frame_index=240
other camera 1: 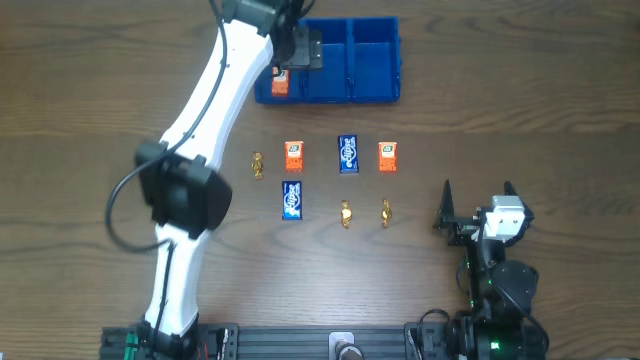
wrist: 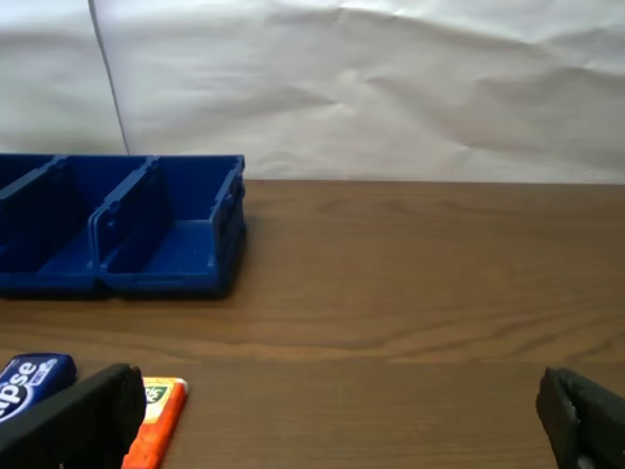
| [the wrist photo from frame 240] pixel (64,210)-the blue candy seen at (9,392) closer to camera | The blue candy seen at (9,392). |
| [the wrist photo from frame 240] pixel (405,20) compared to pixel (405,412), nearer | Pixel (405,412). |
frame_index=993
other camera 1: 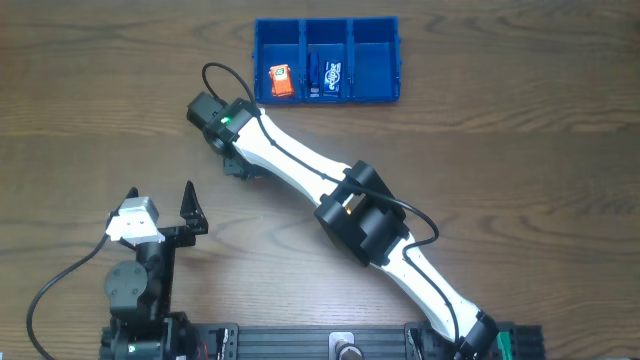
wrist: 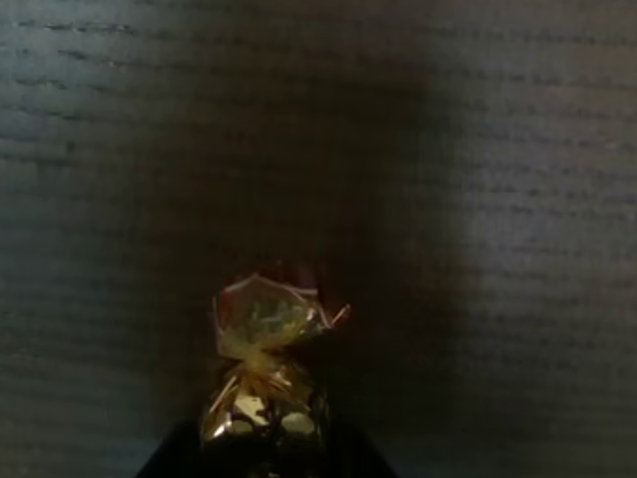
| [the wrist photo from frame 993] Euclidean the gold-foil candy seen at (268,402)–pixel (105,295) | 0.030 metres. |
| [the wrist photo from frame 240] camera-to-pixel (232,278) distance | 0.416 metres. |
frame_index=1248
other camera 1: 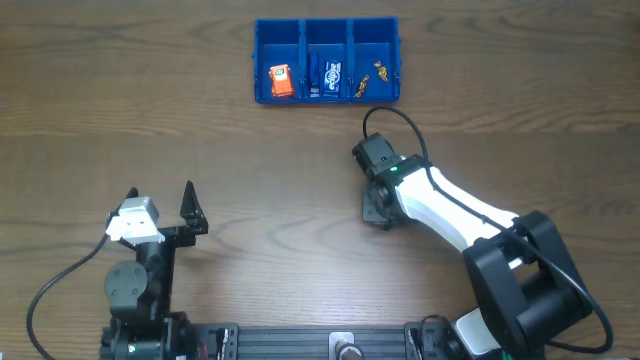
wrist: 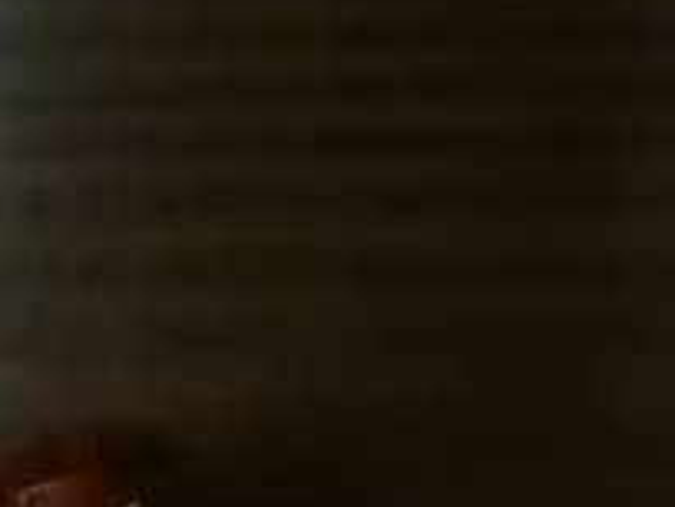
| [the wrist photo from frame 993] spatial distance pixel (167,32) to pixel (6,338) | 0.054 metres. |
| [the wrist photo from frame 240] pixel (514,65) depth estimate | 0.523 metres. |
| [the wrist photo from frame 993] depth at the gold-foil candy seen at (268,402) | 0.085 metres. |
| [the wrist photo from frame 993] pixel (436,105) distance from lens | 0.087 metres. |
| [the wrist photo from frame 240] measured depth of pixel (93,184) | 0.491 metres. |
